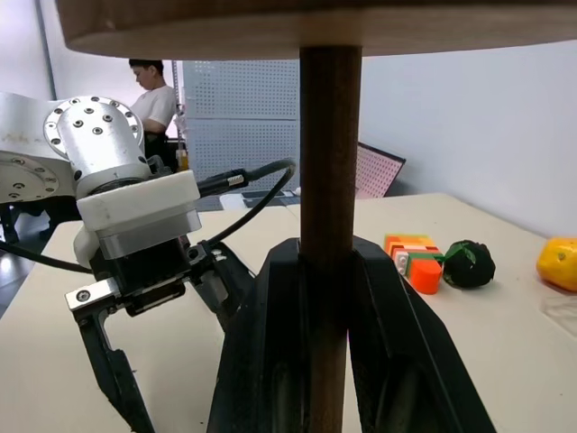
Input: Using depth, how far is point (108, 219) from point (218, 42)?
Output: roughly 113 millimetres
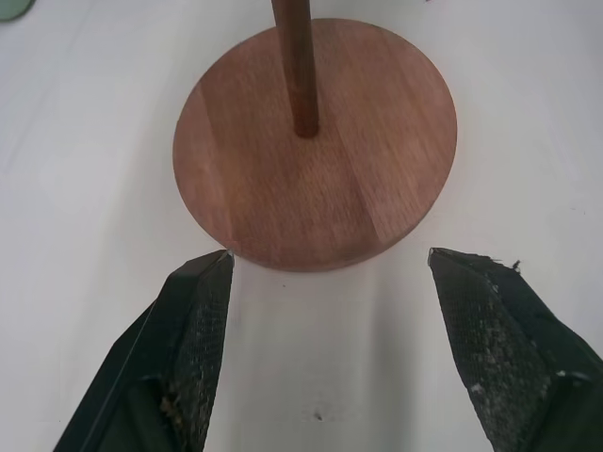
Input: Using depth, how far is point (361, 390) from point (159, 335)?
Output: roughly 110 millimetres
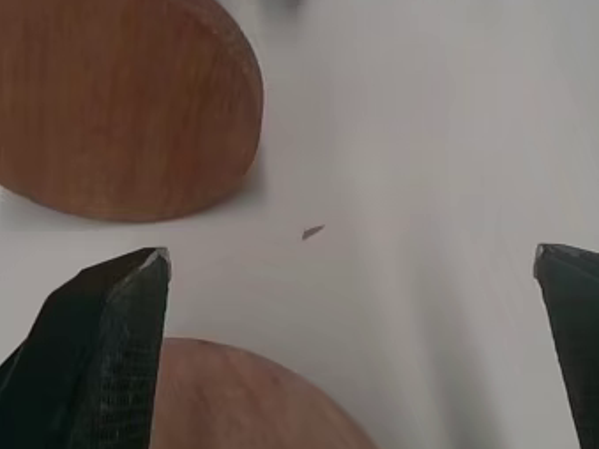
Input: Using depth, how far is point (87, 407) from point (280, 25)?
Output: roughly 189 millimetres
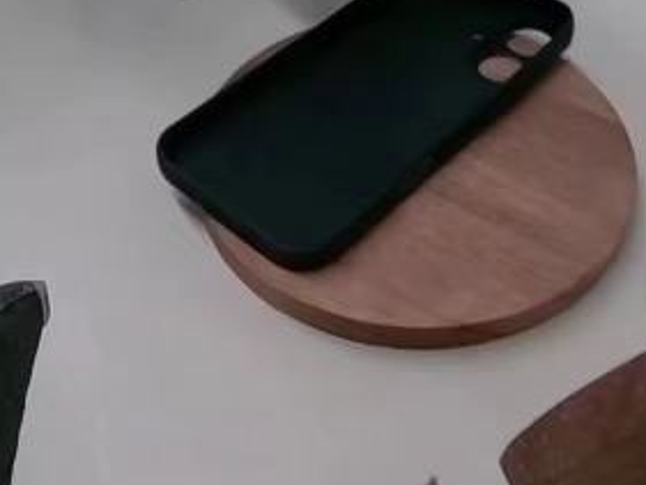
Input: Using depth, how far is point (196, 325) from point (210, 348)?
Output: roughly 9 millimetres
